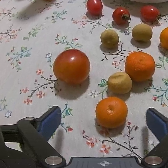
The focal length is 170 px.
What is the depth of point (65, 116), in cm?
17.8
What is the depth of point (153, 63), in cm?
18.7
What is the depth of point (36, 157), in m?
0.061
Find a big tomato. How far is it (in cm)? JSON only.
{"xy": [71, 66], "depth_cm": 17.8}
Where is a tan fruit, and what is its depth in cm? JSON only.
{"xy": [119, 82], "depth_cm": 17.8}
